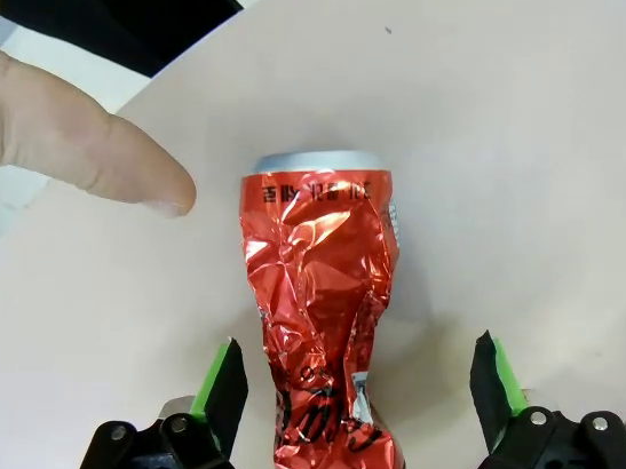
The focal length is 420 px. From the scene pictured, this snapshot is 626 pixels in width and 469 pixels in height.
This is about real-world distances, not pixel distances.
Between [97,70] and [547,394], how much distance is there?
4.248 ft

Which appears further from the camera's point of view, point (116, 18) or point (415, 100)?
point (116, 18)

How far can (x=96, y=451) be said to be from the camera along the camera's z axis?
82 millimetres

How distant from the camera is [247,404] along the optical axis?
0.583 feet

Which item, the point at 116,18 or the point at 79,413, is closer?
the point at 79,413

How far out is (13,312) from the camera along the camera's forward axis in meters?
0.19

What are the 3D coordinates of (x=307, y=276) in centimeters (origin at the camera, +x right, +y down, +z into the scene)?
(-0.2, 1.2, 12.3)

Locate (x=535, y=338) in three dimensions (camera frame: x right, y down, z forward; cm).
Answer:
(9.9, 4.6, 16.3)

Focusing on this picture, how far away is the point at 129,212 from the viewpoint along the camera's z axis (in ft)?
0.57

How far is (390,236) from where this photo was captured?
131 millimetres

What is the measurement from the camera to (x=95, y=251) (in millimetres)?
178

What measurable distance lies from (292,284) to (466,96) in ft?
0.35

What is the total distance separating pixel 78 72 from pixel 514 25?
1282 millimetres

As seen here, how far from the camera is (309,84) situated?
16.4 centimetres

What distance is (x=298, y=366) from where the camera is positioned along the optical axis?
0.13 m

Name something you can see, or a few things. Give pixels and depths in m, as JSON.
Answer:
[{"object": "crushed red can", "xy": [323, 328], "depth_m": 0.127}]

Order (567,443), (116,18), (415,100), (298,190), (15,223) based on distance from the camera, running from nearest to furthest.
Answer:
(567,443), (298,190), (415,100), (15,223), (116,18)

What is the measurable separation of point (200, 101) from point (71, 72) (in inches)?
48.07
